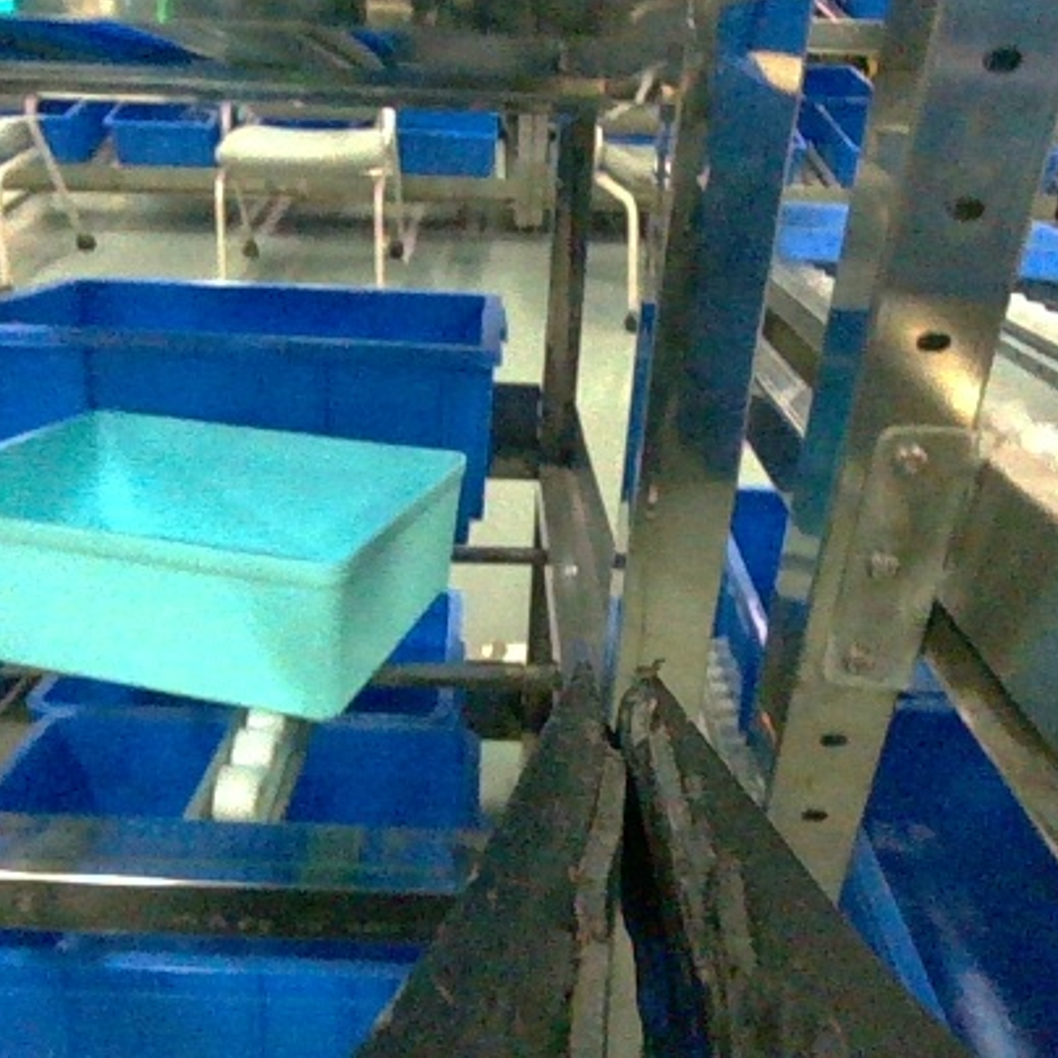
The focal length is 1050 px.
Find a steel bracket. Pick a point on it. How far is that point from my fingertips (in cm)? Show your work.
Where the fingertips would meet: pixel (604, 685), depth ≈ 10.1 cm
Steel bracket: pixel (920, 480), depth ≈ 40.5 cm
Forward = object depth − fingertip depth = 40.5 − 10.1 = 30.4 cm
Right of the fingertips ≈ 15.0 cm
Down from the fingertips ≈ -1.0 cm
Total distance = √(forward² + right² + down²) = √(30.4² + 15.0² + (-1.0)²) = 33.9 cm
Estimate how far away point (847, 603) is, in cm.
43.4
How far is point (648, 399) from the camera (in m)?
0.39
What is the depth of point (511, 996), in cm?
6.1
